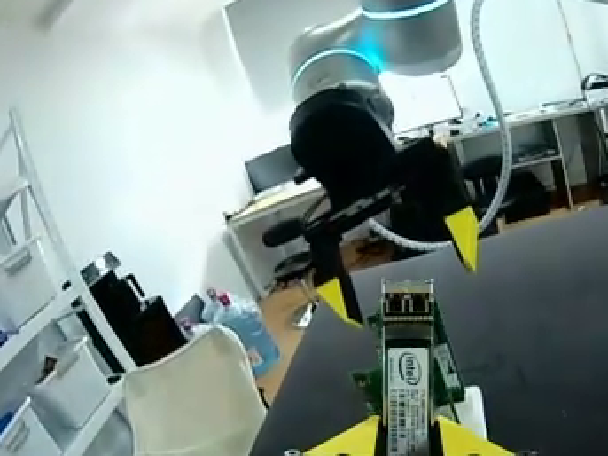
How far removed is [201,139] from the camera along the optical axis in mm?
3078

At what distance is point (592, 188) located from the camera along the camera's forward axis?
223.7cm

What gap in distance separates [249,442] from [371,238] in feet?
7.951

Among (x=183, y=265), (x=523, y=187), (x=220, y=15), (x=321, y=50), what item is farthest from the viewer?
(x=220, y=15)

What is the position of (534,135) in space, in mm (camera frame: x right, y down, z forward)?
(1658, -755, 2350)

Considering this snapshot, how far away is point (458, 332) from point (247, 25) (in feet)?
11.097

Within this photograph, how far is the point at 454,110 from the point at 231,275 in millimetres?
2151

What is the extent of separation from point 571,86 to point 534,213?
1.167 metres

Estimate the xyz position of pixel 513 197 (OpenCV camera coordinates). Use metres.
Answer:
(1.332, -0.229, 2.143)

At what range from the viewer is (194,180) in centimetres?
289.5

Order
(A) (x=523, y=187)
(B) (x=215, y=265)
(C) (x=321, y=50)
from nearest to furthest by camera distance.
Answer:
(C) (x=321, y=50), (A) (x=523, y=187), (B) (x=215, y=265)

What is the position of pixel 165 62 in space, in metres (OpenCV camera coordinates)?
(-1.262, -1.410, 2.848)

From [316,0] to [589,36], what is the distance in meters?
2.242

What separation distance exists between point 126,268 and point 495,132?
2.610 metres

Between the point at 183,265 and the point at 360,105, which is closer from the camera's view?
the point at 360,105

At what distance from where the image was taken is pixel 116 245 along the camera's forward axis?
213.1 cm

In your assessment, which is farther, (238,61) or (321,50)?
(238,61)

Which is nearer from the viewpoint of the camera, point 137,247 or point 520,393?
point 520,393

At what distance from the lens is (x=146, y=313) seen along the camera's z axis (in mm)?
1657

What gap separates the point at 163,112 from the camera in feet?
9.043

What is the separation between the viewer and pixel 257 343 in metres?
2.043

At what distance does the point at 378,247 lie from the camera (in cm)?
306.0

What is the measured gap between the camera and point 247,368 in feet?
3.630
